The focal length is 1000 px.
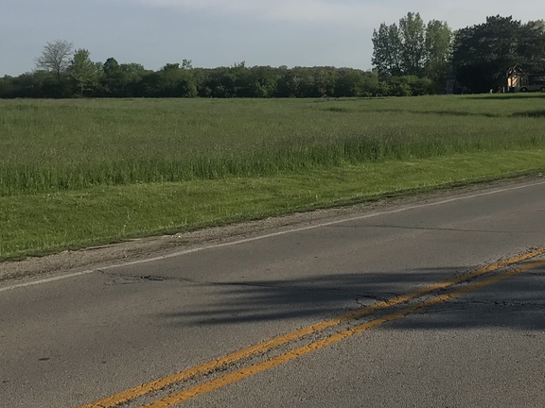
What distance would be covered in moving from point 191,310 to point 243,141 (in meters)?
20.7

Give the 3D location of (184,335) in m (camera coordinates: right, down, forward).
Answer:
(-0.70, 1.05, 8.09)

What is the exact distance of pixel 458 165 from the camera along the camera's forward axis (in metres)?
27.4

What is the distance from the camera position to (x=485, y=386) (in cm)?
657

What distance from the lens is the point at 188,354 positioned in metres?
7.45

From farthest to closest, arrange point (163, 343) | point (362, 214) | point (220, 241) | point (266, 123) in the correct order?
point (266, 123) → point (362, 214) → point (220, 241) → point (163, 343)

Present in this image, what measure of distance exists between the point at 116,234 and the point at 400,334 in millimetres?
7540

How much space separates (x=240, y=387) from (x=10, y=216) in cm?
1058

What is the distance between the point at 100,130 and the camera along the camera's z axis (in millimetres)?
40737

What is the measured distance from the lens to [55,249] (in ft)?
42.7

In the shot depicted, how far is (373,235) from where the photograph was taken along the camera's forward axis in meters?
14.0

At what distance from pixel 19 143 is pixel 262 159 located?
7.80 metres

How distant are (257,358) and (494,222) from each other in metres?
8.78

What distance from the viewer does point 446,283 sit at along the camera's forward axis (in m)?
10.1

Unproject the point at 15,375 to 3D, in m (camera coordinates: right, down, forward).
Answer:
(-1.77, 1.18, 7.02)

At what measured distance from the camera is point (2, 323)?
8.76 m

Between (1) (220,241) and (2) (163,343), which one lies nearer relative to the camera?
(2) (163,343)

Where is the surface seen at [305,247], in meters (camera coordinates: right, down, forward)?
(0.43, 0.57, 13.01)

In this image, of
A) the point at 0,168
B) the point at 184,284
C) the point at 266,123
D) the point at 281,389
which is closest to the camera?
the point at 281,389

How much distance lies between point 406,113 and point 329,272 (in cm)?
5822

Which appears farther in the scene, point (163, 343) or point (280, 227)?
point (280, 227)

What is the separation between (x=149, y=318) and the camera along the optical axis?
28.9ft

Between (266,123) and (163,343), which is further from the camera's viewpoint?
(266,123)
